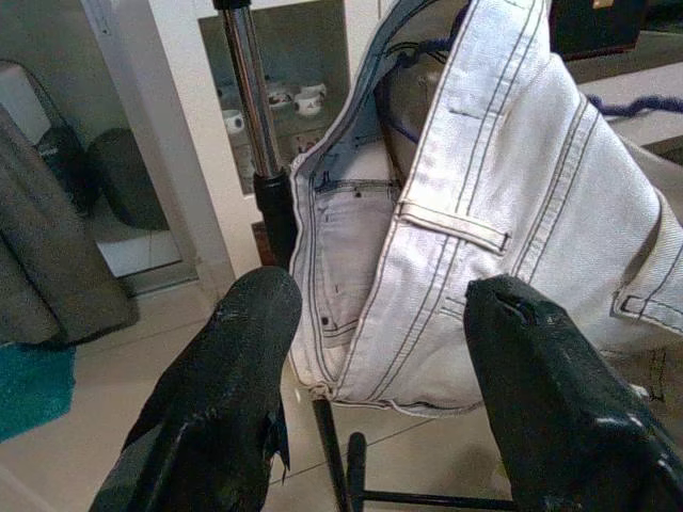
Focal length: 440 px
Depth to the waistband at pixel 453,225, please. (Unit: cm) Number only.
22.9

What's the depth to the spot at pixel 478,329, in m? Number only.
0.096

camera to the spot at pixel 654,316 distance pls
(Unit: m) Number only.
0.228

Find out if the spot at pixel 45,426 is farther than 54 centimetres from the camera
Yes

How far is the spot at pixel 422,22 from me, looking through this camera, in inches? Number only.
11.6

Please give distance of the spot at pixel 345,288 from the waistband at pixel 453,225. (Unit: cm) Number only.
19.6

